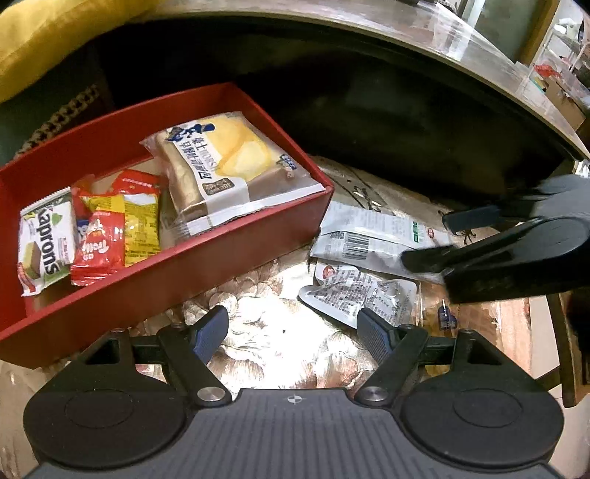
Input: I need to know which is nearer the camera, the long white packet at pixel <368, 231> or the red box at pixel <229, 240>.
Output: The red box.
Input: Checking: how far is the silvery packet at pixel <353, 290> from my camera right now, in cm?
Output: ~21.0 centimeters.
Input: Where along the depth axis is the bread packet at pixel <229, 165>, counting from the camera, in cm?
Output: ~17.5 centimeters.
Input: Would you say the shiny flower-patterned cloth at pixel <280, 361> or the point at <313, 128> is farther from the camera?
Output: The point at <313, 128>.
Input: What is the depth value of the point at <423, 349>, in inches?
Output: ~3.3 inches.
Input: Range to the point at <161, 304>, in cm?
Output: ~17.7 centimeters.
